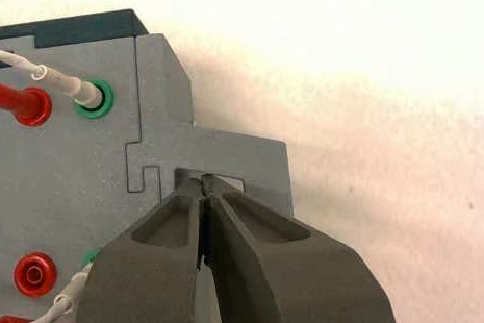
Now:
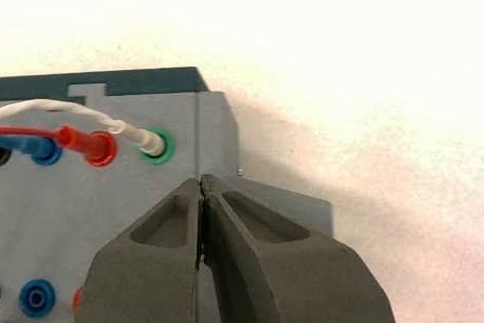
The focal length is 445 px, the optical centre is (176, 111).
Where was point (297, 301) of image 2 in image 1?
on the gripper
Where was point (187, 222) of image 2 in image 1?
on the gripper
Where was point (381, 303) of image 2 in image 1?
on the gripper
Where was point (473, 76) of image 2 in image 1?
out of view
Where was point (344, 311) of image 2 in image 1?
on the gripper
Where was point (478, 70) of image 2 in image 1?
out of view
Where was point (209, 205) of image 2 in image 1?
on the gripper
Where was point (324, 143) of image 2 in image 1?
out of view
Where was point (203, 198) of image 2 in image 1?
on the gripper
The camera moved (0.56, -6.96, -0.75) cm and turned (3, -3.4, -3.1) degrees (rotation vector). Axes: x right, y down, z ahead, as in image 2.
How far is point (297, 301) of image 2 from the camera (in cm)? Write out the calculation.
In image 1: it moves with the camera, so can't triangulate
Depth by eye ~ 7.1 cm
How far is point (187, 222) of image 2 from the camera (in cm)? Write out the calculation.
In image 1: it moves with the camera, so can't triangulate
Depth by eye ~ 10.0 cm
